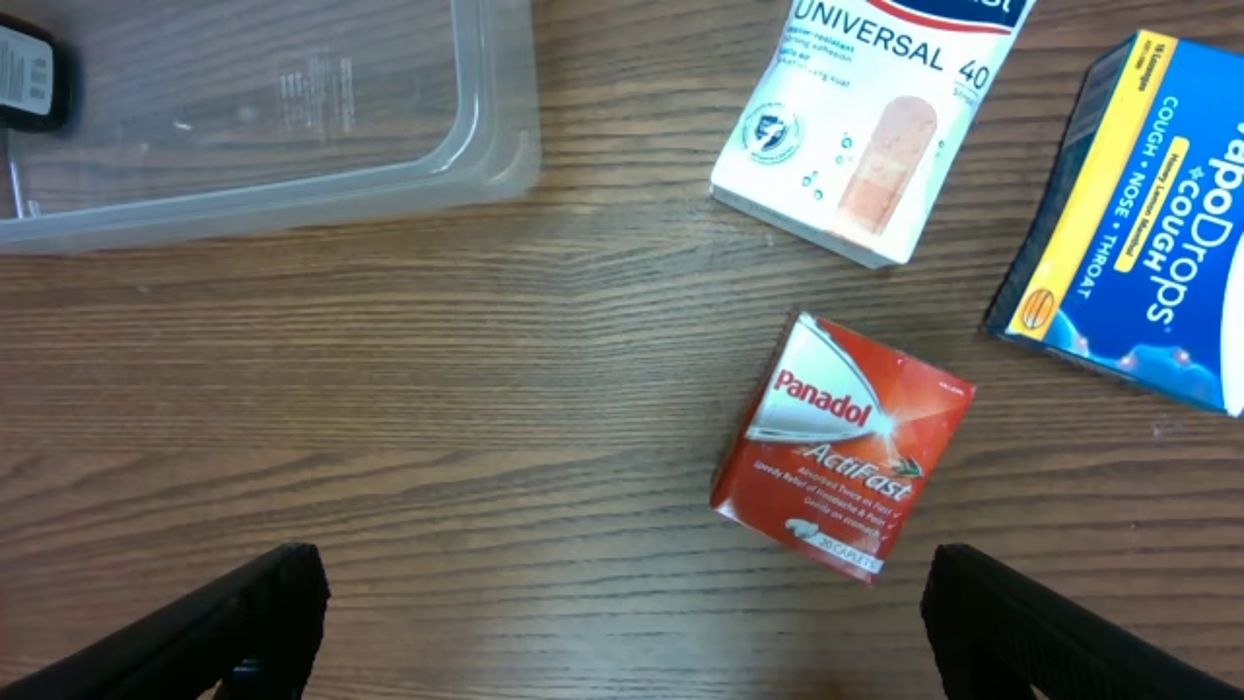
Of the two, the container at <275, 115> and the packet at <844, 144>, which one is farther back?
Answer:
container
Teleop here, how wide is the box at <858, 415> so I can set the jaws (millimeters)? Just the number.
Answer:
69
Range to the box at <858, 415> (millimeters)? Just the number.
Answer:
239
